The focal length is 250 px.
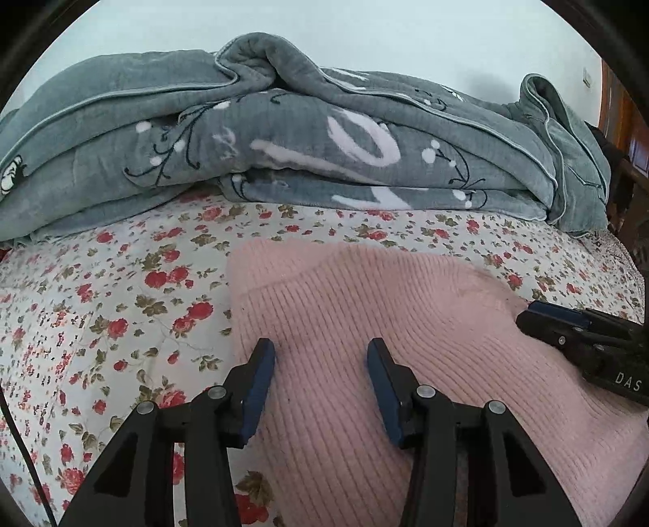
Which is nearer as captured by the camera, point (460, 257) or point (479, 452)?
point (479, 452)

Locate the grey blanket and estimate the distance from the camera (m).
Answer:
(324, 142), 0.240 m

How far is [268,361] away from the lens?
0.105 metres

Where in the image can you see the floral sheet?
(102, 324)

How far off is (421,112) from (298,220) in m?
0.226

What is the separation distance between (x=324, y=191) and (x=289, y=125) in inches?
3.56

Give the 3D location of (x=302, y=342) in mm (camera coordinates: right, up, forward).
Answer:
(-9, -30, 121)

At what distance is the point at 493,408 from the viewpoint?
2.41 inches

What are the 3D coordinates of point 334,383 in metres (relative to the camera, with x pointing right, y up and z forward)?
(0.006, -0.046, 0.107)

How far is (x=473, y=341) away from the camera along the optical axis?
0.375ft

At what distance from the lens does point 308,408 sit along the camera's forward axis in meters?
0.099

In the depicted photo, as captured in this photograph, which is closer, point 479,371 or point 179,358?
point 479,371

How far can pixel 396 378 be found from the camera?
85 mm

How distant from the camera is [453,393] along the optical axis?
9.5 cm

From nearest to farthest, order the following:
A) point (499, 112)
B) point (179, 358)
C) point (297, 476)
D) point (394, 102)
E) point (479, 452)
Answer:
point (479, 452) → point (297, 476) → point (179, 358) → point (394, 102) → point (499, 112)

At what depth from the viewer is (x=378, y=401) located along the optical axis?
0.090 m

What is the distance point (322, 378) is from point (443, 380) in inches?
2.28

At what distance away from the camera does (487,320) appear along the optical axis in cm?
12.6

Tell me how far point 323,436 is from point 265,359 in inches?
1.63
